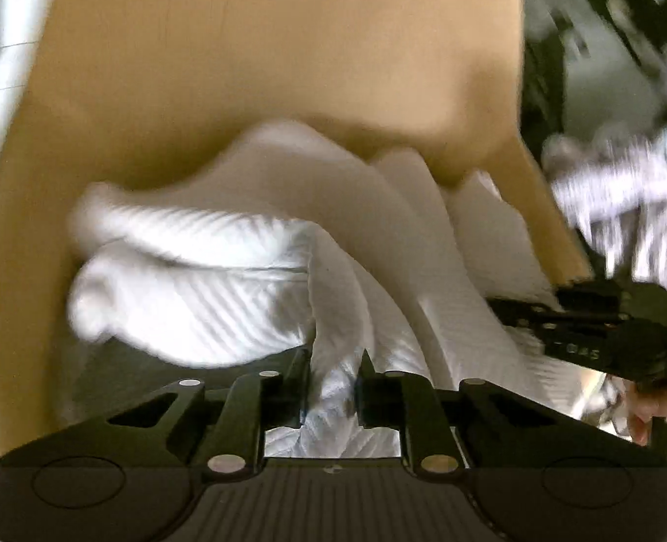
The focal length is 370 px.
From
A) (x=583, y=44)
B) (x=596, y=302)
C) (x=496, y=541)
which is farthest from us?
(x=583, y=44)

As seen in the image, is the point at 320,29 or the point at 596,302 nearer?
the point at 596,302

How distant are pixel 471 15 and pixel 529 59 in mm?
1100

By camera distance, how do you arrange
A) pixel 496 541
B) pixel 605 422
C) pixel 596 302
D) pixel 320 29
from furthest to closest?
1. pixel 605 422
2. pixel 320 29
3. pixel 596 302
4. pixel 496 541

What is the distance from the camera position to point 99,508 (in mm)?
41

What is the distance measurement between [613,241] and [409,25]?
1.261 feet

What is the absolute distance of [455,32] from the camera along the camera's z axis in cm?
30.6

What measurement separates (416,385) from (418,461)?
0.034 metres

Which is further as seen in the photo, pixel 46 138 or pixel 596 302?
pixel 596 302

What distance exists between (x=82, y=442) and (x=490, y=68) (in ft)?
1.480

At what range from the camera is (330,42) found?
285 millimetres

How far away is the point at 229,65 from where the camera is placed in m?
0.263

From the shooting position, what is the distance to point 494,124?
14.80 inches

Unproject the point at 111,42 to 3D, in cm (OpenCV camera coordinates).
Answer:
(-15.6, -16.1, 18.4)

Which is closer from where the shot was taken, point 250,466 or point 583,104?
point 250,466

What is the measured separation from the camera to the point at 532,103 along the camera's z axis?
1.068 metres

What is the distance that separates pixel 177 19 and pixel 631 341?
1.228 ft

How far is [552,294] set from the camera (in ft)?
0.795

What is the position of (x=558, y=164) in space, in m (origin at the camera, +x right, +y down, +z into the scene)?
(0.323, -0.153, 0.437)

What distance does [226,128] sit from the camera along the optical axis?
300 mm

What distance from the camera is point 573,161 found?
1.390 ft

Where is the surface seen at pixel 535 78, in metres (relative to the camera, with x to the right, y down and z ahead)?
(0.739, -0.704, 1.047)

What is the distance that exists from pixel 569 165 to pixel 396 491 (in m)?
0.526
